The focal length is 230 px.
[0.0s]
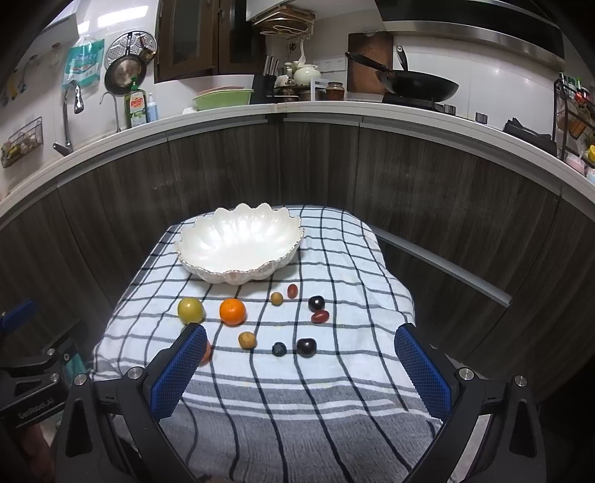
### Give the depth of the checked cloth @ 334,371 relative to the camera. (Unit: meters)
About 0.282m

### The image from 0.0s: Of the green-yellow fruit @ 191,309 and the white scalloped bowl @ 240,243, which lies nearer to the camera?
The green-yellow fruit

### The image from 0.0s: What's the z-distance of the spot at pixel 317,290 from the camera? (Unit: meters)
About 0.423m

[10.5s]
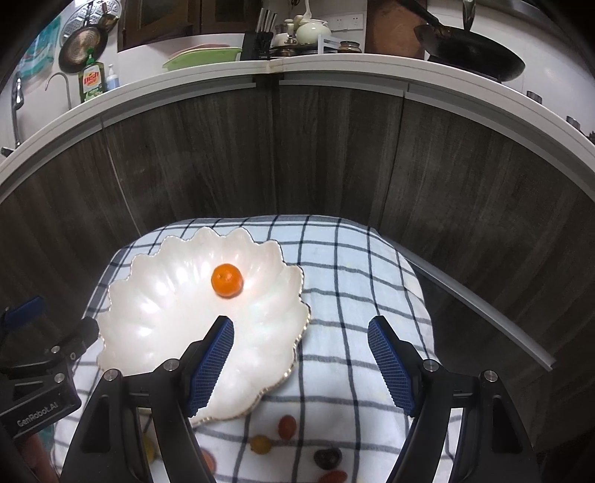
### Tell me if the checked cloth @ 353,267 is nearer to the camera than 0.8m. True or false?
True

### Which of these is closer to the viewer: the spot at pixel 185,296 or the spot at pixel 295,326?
The spot at pixel 295,326

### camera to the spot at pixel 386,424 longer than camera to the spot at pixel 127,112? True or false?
False

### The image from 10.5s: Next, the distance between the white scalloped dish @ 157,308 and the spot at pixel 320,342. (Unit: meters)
About 0.247m

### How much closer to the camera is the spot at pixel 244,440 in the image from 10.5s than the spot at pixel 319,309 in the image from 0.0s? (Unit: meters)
0.192m

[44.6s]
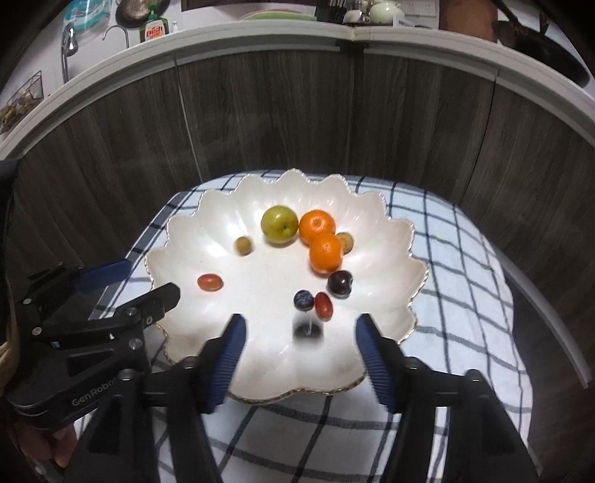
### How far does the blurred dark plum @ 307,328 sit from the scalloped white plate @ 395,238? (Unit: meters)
About 0.136m

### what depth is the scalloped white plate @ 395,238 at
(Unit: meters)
About 0.241m

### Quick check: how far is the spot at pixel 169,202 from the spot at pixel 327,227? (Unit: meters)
About 0.307m

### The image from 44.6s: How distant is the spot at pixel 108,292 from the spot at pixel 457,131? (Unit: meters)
About 0.672m

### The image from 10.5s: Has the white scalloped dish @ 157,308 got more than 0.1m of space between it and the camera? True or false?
True

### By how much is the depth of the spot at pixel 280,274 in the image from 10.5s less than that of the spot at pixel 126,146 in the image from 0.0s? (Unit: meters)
0.168m

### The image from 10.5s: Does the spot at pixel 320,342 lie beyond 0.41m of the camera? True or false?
False

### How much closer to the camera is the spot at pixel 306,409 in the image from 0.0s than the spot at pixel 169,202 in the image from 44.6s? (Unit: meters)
0.138m

